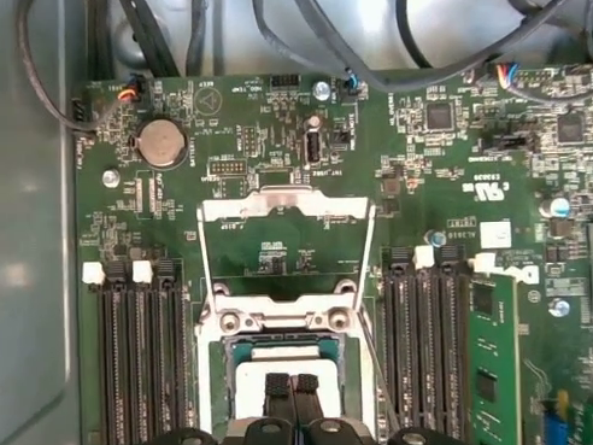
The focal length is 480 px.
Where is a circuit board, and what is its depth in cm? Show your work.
Pixel: (434, 208)
Endpoints: (81, 268), (591, 280)
Span in pixels = √((591 − 81)² + (280 − 268)²) = 510 px
Real span ≈ 21.8 cm
Distance from the camera = focal length × real span ÷ span in pixels = 480 × 21.8 ÷ 510 = 20.5 cm
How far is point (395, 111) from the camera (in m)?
0.212
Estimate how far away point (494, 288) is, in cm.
18.4
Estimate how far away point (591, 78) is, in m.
0.211
